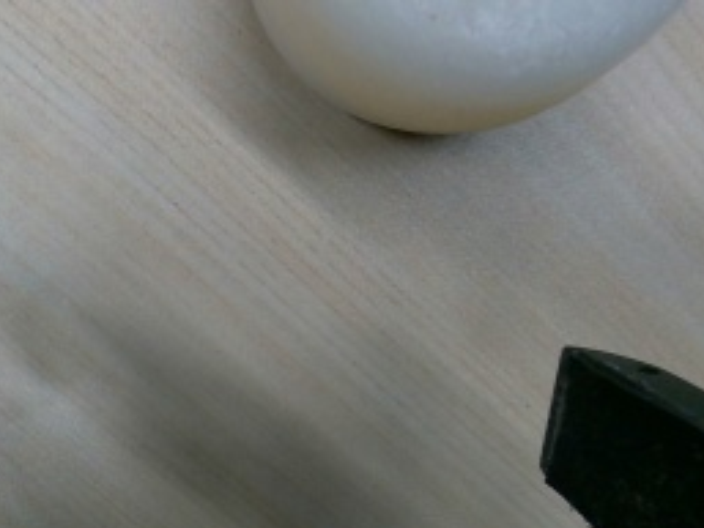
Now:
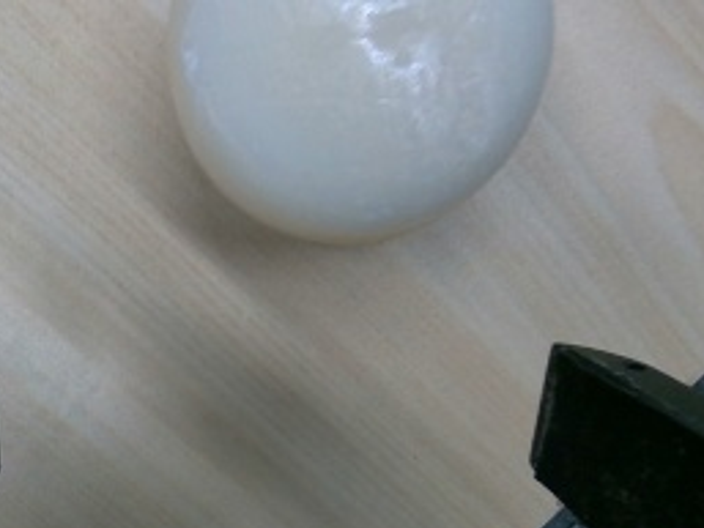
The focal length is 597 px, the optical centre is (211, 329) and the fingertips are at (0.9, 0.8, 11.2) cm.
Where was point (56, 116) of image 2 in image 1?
[96, 2]
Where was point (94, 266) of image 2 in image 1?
[144, 182]
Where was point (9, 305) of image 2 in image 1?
[46, 230]
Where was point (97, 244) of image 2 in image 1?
[148, 156]
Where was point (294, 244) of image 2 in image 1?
[383, 148]
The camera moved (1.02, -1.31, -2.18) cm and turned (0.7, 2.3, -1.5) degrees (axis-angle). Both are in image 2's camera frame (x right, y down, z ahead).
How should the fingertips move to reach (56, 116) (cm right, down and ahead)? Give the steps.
In image 1: (96, 2)
Lens distortion: small
Corrected for the turn = (96, 2) rotated by (-0.7, -2.3, 1.5) degrees = (80, 6)
Parallax in y = 6 - 116 = -110 px
Pixels from centre = 6 - 329 = -323 px
Depth = (focal length * move down - pixels from centre * move ahead) / parallax = (597 * (-1.31) - (-323) * (-2.18)) / (-110) = (-782.07 - 704.14) / (-110) = -1486.21 / (-110) = 13.5 cm
Right of the camera = (x - centre x) * depth / focal length = (56 - 211) * 13.5 / 597 = -3.5 cm
Down from the camera = (y - centre y) * depth / focal length = (116 - 329) * 13.5 / 597 = -4.8 cm
From the fingertips = (right, down, depth) - fingertips = (-3.5, -4.8, 13.5) - (0.9, 0.8, 11.2) = (-4.4, -5.6, 2.3) cm
Would the fingertips close on that exact spot? no
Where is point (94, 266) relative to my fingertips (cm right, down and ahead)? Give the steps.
In image 1: (144, 182)
Lens distortion: small
Corrected for the turn = (144, 182) rotated by (-0.7, -2.3, 1.5) degrees = (124, 187)
Parallax in y = 187 - 266 = -79 px
Pixels from centre = 187 - 329 = -142 px
Depth = (focal length * move down - pixels from centre * move ahead) / parallax = (597 * (-1.31) - (-142) * (-2.18)) / (-79) = (-782.07 - 309.56) / (-79) = -1091.63 / (-79) = 13.8 cm
Right of the camera = (x - centre x) * depth / focal length = (94 - 211) * 13.8 / 597 = -2.7 cm
Down from the camera = (y - centre y) * depth / focal length = (266 - 329) * 13.8 / 597 = -1.5 cm
From the fingertips = (right, down, depth) - fingertips = (-2.7, -1.5, 13.8) - (0.9, 0.8, 11.2) = (-3.6, -2.3, 2.6) cm
Would the fingertips close on that exact spot? no
